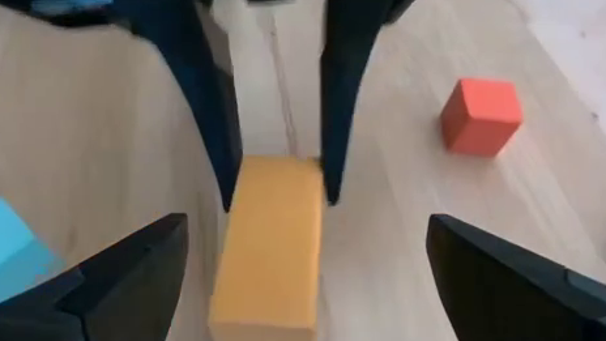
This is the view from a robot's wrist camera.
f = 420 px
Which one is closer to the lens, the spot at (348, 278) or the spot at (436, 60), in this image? the spot at (348, 278)
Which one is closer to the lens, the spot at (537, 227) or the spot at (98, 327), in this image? the spot at (98, 327)
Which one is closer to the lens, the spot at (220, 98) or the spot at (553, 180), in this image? the spot at (220, 98)
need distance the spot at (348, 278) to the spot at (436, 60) 16.8 centimetres
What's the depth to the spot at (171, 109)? 24.8 centimetres
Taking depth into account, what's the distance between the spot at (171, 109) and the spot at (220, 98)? 12.3 centimetres
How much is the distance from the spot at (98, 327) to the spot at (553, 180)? 24.9 centimetres
